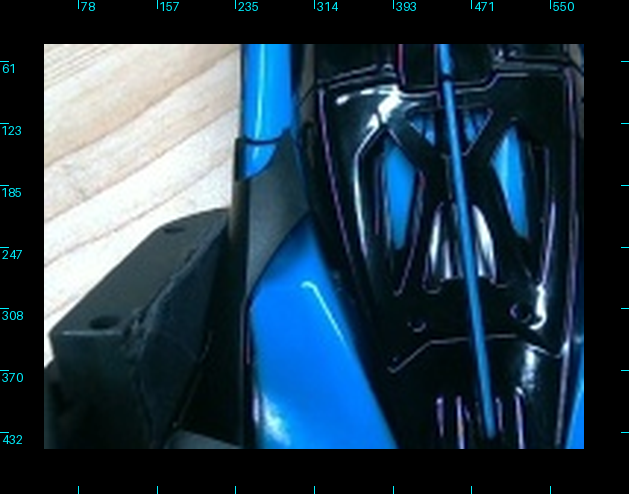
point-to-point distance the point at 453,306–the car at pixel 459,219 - 1.1 centimeters.
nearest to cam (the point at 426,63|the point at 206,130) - The point at 426,63.
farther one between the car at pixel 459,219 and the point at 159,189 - The point at 159,189.
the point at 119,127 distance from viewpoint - 13.8 centimeters.
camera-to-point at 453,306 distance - 7.7 centimeters.
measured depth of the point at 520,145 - 8.2 centimeters.
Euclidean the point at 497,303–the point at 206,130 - 7.9 centimeters.
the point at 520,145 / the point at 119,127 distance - 8.7 centimeters.
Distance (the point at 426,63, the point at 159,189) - 6.3 centimeters.
